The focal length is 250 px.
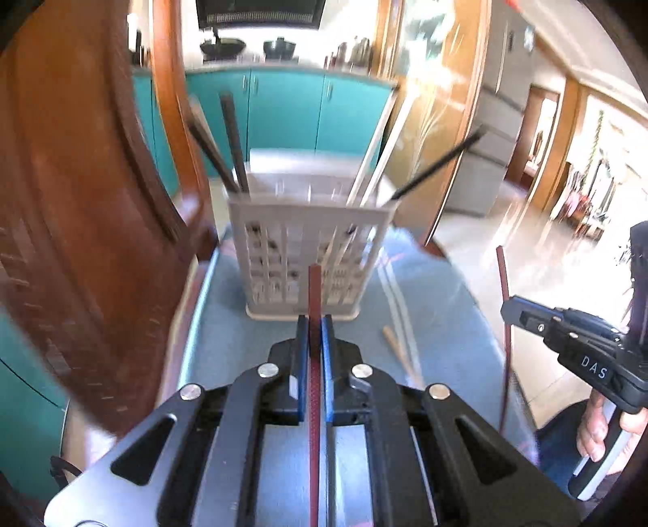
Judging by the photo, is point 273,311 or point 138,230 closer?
point 138,230

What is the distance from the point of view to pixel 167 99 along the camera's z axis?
197 mm

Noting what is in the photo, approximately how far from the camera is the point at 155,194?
185 mm

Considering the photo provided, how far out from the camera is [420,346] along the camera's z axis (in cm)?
27.0

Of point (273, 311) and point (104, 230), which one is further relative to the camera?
point (273, 311)

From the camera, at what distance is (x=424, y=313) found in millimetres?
305

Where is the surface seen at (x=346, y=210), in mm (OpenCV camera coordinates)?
(26, -42, 197)

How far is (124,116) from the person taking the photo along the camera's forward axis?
12.6 centimetres

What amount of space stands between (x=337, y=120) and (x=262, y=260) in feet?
4.584

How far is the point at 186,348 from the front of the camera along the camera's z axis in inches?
8.88

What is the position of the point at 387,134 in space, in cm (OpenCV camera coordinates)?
(46.4, -81.6, 139.0)

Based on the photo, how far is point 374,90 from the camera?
1.204 meters

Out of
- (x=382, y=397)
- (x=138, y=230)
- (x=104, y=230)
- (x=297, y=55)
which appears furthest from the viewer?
(x=297, y=55)

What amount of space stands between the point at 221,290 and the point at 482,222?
6.778ft

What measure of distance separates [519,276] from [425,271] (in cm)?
151.9

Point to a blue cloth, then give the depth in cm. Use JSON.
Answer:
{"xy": [438, 324], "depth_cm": 29.3}

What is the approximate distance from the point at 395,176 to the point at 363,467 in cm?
142.8

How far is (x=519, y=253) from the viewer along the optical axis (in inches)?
58.11

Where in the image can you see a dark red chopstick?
(315, 292)
